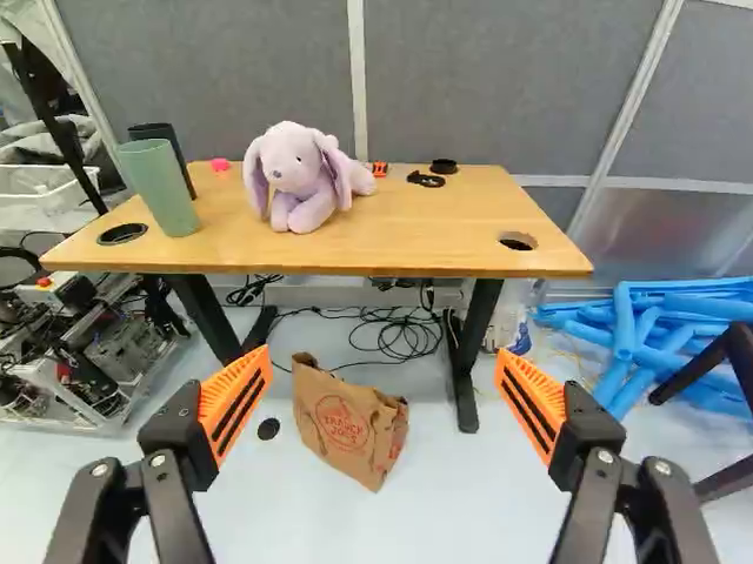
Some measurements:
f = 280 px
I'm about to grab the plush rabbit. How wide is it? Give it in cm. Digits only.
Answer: 20.6
